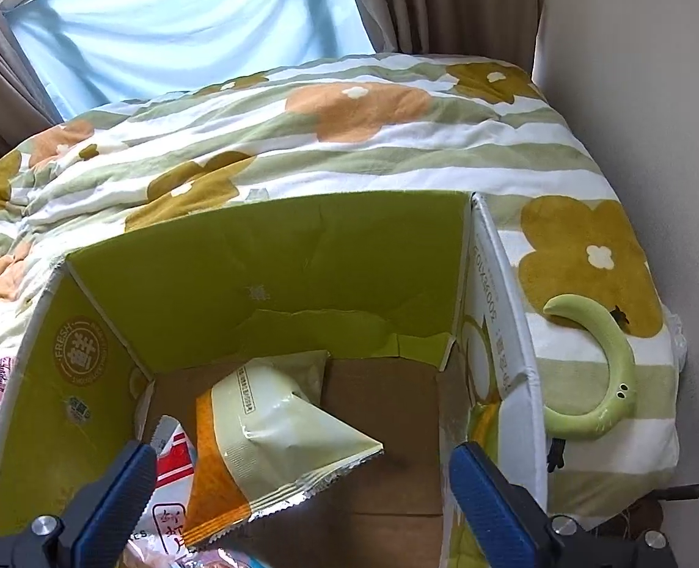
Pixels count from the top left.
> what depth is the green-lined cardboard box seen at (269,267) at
20.7 centimetres
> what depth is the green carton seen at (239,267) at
20.7 centimetres
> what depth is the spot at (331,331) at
24.0 centimetres
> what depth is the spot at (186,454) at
16.2 centimetres
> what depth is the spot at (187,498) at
14.8 centimetres
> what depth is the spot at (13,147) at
98.5 centimetres
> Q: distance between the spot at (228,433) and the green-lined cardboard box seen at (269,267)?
9.4 centimetres
